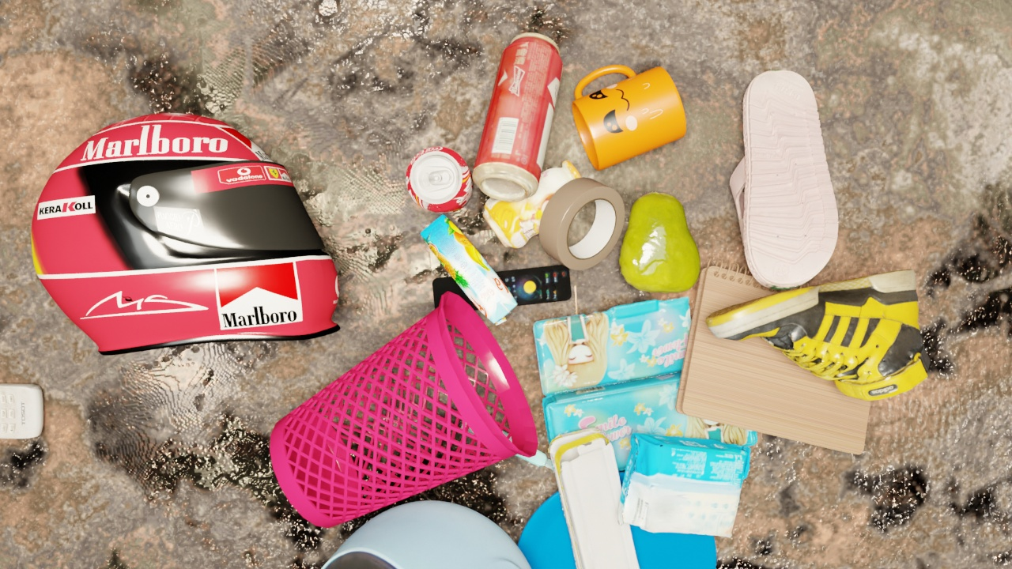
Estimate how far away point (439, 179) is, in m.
0.717
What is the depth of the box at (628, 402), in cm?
78.6
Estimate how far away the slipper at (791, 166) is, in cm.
77.1
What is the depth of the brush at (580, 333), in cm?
80.6
